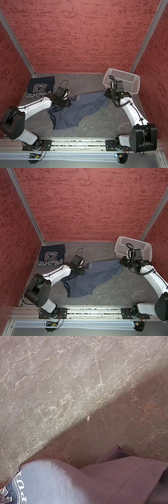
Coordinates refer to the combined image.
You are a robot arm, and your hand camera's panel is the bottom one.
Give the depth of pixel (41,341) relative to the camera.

40.3 centimetres.

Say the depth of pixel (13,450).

It's roughly 42.3 centimetres from the lens.

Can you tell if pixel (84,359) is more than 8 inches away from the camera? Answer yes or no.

yes

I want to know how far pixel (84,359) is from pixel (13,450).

Roughly 22.0 centimetres.

